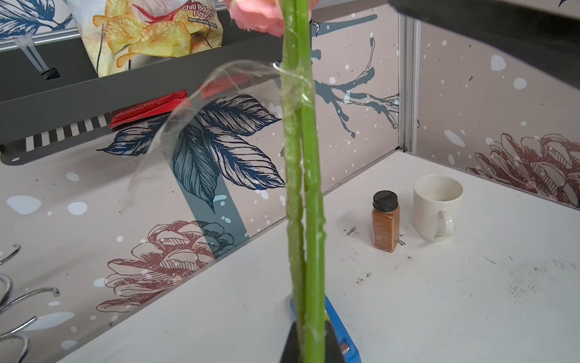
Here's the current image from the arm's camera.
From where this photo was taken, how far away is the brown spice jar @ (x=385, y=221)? Around 0.451 m.
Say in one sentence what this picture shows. A pink flower with green stems is held up close to the camera above a white table, with a mug and a small jar in the background.
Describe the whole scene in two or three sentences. Green stems topped by a pink flower stand upright in the foreground, over a white tabletop with a white mug, a black-lidded jar of brown contents and a blue object. Behind the table are panels decorated with large flowers and dark blue leaves. A grey shelf at the upper left holds a snack bag and a red item, and some curved metal wires show at the left edge.
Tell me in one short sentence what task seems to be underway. A gripper seems to be holding and moving a pink flower by its green stems.
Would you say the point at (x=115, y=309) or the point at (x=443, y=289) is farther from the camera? It would be the point at (x=115, y=309).
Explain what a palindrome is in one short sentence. A palindrome is a word or phrase that reads the same forwards and backwards, such as "level".
